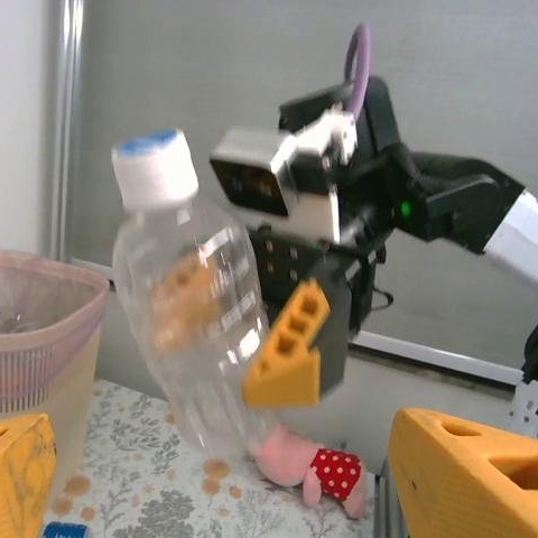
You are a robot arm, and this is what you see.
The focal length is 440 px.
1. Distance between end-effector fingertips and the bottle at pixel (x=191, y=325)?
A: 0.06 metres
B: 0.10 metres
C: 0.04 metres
B
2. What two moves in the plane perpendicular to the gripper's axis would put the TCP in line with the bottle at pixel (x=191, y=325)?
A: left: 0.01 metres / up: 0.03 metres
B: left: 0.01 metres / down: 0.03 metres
B
